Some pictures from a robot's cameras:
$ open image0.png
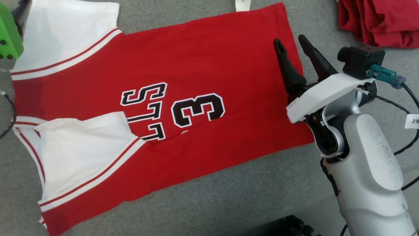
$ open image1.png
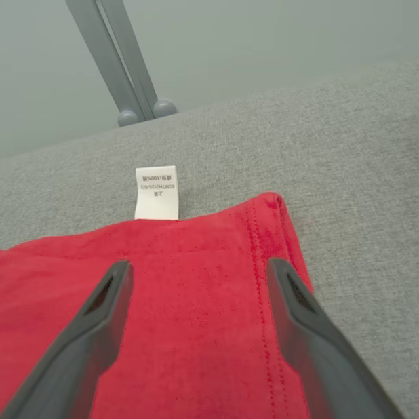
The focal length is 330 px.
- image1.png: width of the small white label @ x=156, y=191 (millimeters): 25
